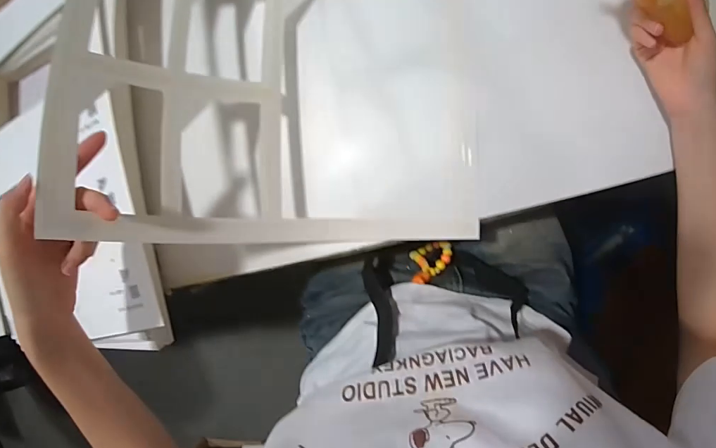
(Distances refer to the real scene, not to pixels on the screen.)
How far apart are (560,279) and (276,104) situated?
34.5 cm

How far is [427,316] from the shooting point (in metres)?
0.410

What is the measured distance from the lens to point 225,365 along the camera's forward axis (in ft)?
4.500

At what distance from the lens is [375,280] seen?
0.428 meters

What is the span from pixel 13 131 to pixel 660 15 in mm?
681

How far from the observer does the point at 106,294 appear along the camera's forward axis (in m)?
0.367

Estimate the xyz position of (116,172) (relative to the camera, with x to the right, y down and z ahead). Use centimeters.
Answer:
(-22.0, -4.3, 34.7)

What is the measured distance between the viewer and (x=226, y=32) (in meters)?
0.402

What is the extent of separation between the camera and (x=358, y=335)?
17.04 inches

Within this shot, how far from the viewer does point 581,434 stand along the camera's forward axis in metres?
0.220

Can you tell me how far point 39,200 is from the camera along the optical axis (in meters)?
0.224

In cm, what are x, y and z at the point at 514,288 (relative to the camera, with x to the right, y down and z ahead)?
(15.4, 6.5, 40.4)

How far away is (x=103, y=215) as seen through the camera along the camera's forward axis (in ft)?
0.803

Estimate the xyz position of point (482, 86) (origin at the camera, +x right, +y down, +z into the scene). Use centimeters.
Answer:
(11.0, -12.0, 35.7)
